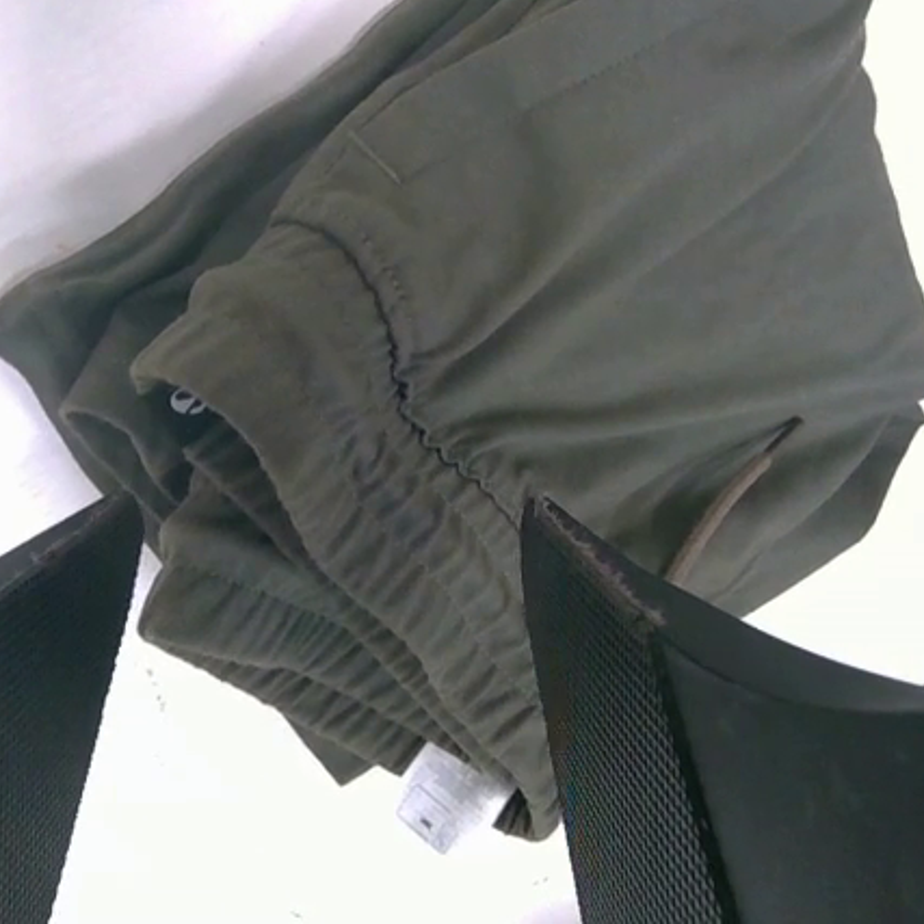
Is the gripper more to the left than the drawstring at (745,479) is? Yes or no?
yes
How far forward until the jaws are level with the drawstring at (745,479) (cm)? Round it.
Ignoring sideways offset, the drawstring at (745,479) is ahead of the fingertips along the gripper's pointing direction by 7 cm.
